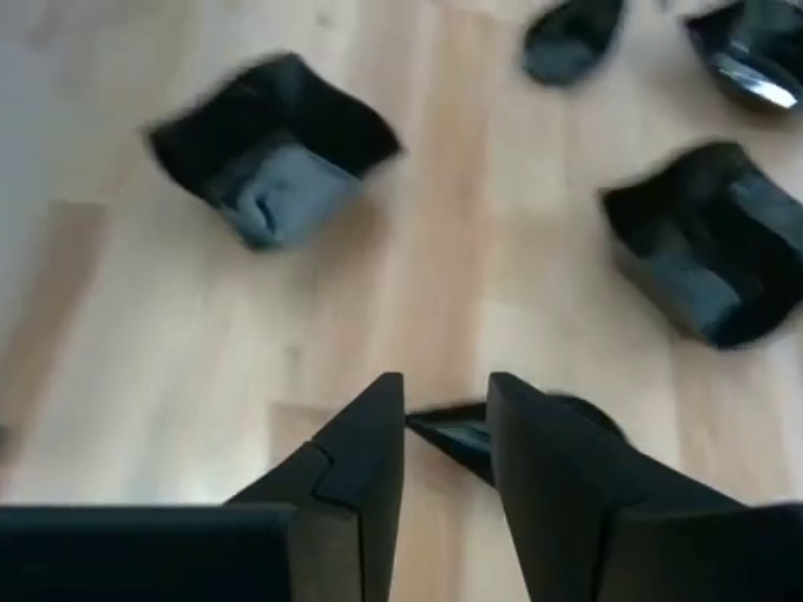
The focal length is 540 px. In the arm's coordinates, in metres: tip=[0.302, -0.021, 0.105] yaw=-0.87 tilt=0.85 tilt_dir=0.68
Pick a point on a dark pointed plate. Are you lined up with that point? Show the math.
Dark pointed plate: pixel (445, 437)
Where the gripper would land, going straight down: (423, 496)
Gap right in the image ~ 0.008 m
Gap up in the image ~ 0.019 m
Image right, in the arm's axes = (cos(yaw), sin(yaw)) = (cos(-0.87), sin(-0.87)) = (0.645, -0.764)
Image up, in the arm's axes = (-sin(yaw), cos(yaw)) = (0.764, 0.645)
Move = gap right * image right + gap up * image up = 0.008 * (0.645, -0.764) + 0.019 * (0.764, 0.645) = (0.020, 0.006) m
New position = tip + move = (0.302, -0.021) + (0.020, 0.006) = (0.322, -0.015) m
Length of the move = sqrt(0.020**2 + 0.006**2) = 0.021 m
Lined up (within 0.02 m)? 0.021 >= 0.02, so no
